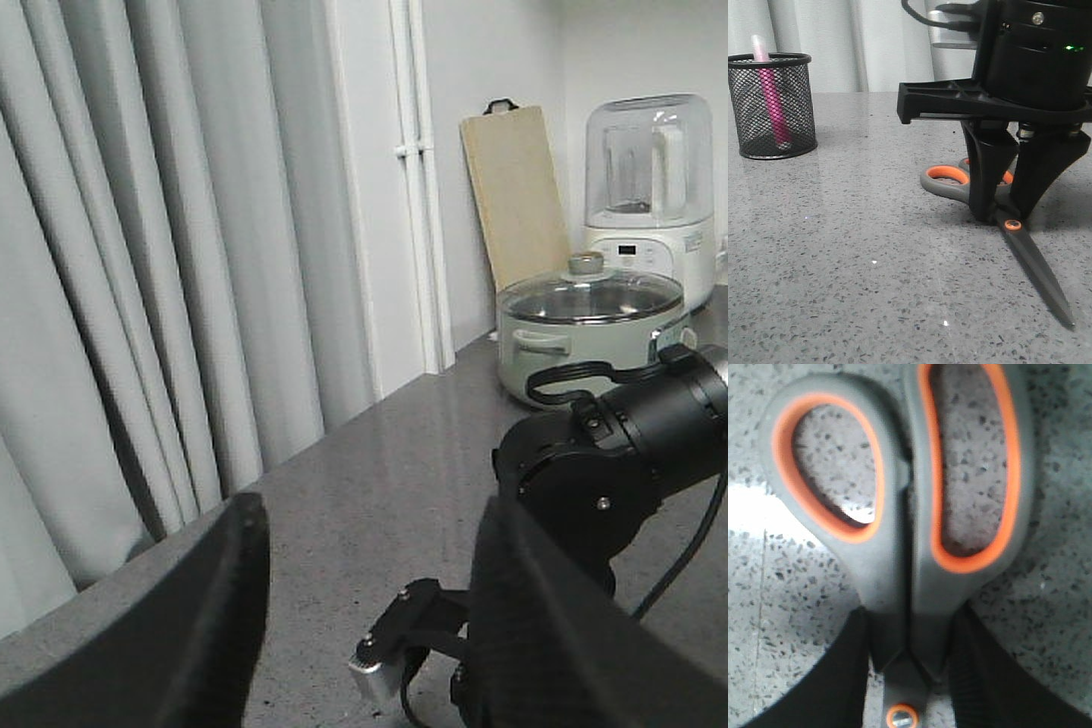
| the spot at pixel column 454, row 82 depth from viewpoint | 114 centimetres |
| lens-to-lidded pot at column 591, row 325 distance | 90 centimetres |
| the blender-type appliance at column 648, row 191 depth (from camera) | 128 centimetres |
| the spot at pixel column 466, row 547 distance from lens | 73 centimetres |
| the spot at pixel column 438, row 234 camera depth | 113 centimetres |
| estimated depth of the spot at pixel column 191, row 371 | 85 centimetres |
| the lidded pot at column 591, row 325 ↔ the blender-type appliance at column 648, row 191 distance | 51 centimetres |
